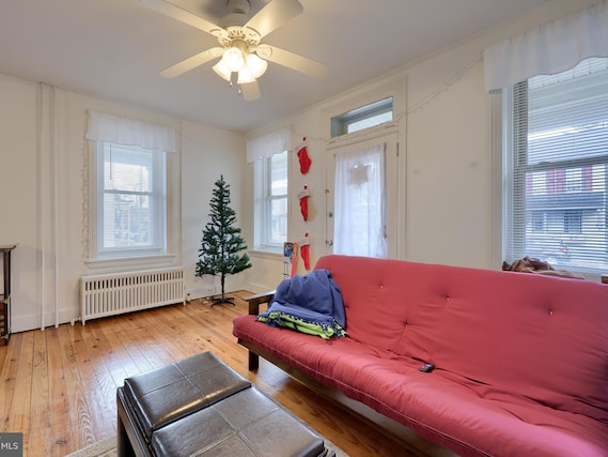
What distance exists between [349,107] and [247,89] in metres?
1.41

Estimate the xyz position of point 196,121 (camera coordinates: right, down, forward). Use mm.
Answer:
(-1557, -1529, 3984)

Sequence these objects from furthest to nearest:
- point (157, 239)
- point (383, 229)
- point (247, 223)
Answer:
point (247, 223) → point (157, 239) → point (383, 229)

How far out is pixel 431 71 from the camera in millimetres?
2523

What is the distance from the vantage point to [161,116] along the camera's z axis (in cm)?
371

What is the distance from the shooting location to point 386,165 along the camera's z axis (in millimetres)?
2843

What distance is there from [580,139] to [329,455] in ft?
7.96

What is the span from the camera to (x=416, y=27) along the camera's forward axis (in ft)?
7.07

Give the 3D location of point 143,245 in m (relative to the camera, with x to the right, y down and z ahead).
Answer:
(-2.16, 0.23, 3.70)

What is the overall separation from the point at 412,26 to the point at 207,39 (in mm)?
1563

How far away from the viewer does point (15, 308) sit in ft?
9.11

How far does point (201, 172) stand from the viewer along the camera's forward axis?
412cm

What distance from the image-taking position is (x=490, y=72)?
213cm

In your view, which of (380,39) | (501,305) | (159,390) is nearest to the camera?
(159,390)

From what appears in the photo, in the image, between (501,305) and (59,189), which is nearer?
(501,305)

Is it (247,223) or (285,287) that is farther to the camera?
(247,223)

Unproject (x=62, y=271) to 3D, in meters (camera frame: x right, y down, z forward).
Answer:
(-2.71, 0.48, 3.04)

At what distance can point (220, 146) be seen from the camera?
4.33 m

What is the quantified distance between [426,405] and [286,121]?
356 cm

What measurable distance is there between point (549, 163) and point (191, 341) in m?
3.25

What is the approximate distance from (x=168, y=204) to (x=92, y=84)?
1572mm

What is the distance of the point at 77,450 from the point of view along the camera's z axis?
1382mm

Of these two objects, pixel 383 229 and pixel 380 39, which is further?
pixel 383 229
